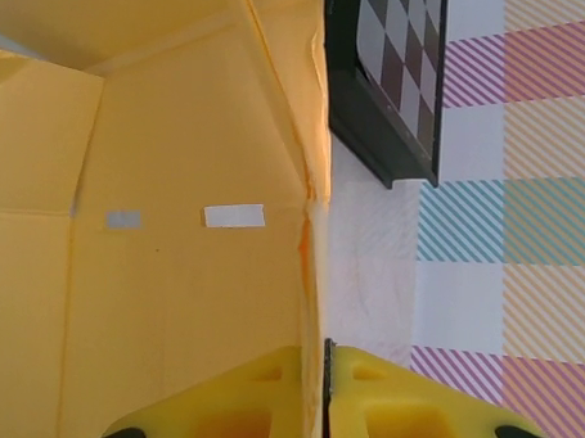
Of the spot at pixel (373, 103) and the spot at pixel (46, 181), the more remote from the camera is the spot at pixel (373, 103).
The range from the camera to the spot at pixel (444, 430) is 0.069 m.
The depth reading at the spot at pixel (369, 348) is 0.396 m.
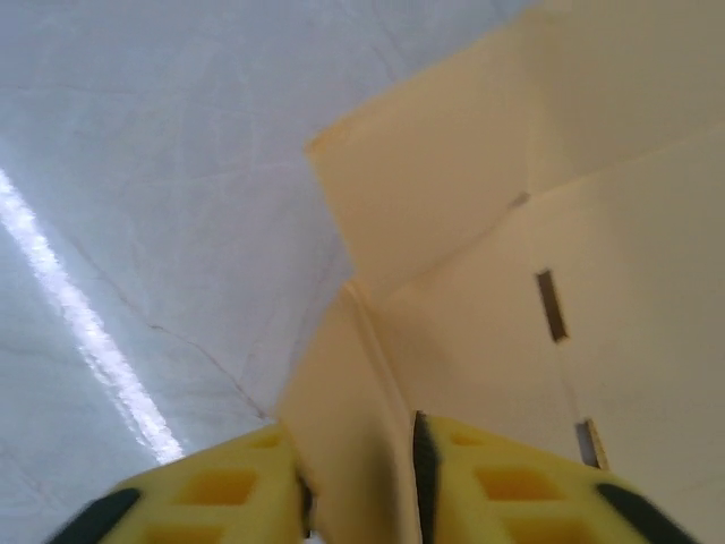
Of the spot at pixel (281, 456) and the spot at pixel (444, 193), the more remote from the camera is the spot at pixel (444, 193).
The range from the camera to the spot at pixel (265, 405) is 0.120 m.
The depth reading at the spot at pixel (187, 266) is 0.114 m.
